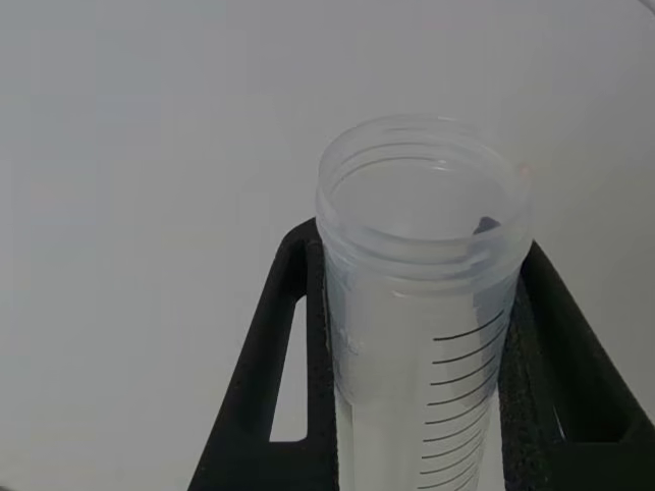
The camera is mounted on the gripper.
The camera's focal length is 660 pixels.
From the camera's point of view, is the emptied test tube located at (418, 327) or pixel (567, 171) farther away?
Pixel (567, 171), it's more distant.

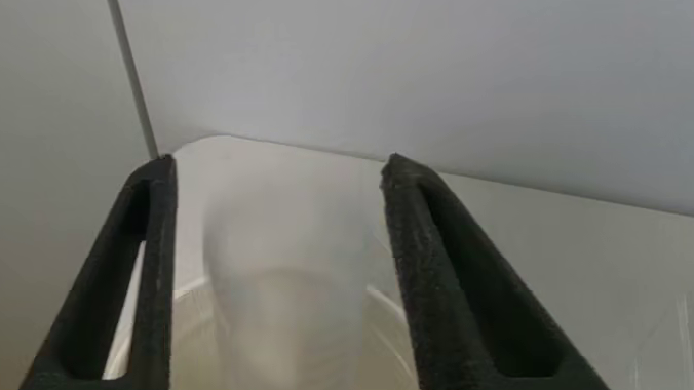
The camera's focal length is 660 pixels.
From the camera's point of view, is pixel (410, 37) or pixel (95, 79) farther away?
Pixel (95, 79), it's more distant.

